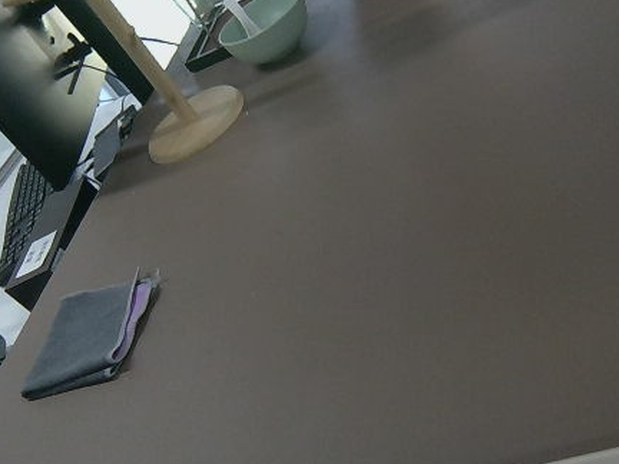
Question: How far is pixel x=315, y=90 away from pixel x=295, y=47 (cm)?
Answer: ~15.3cm

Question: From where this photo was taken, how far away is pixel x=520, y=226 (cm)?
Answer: ~49.4cm

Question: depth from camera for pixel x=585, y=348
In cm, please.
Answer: ~39.2cm

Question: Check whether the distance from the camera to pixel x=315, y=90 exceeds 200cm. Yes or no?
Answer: no

